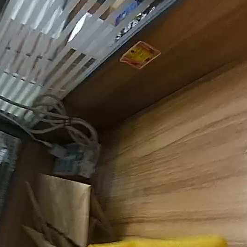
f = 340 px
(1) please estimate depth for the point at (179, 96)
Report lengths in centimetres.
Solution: Close to 63.0 cm.
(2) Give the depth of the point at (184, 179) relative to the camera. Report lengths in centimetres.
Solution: About 51.2 cm.
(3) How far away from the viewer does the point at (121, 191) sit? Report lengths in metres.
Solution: 0.662 m, roughly.
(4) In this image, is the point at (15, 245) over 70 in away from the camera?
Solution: no
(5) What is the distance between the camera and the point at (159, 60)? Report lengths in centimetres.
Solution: Looks like 58.4 cm.
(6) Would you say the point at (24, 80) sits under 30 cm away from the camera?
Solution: no
